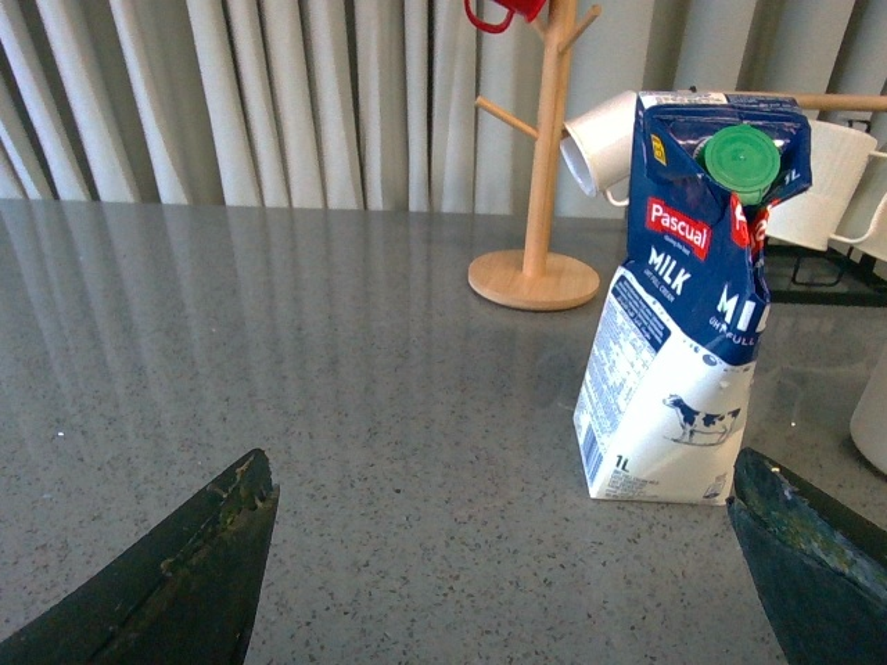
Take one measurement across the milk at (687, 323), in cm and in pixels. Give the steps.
Real size ≈ 19.6 cm
Endpoints: (652, 500), (733, 95)
Size in the image = √((733 - 652)² + (500 - 95)²) = 413 px
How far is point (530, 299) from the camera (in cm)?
48.7
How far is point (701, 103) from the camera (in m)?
0.233
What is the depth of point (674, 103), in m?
0.234
